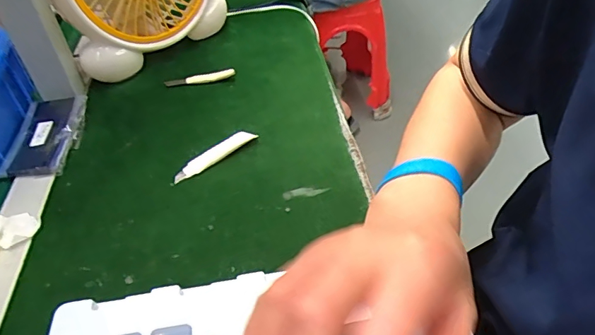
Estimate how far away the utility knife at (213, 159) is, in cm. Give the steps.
Edge pixels: (173, 183), (254, 133)
Real span parallel to the image plane: about 9.4 cm
Span in pixels = sqrt((254 - 173)^2 + (183 - 133)^2) = 95 px
Focal length: about 450 px
Depth = focal length * real span / span in pixels = 450 * 9.4 / 95 = 44.5 cm
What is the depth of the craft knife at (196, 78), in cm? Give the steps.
Edge pixels: (165, 86), (235, 72)
Real span parallel to the image plane: about 8.8 cm
Span in pixels = sqrt((235 - 165)^2 + (86 - 72)^2) = 71 px
Depth = focal length * real span / span in pixels = 450 * 8.8 / 71 = 55.8 cm
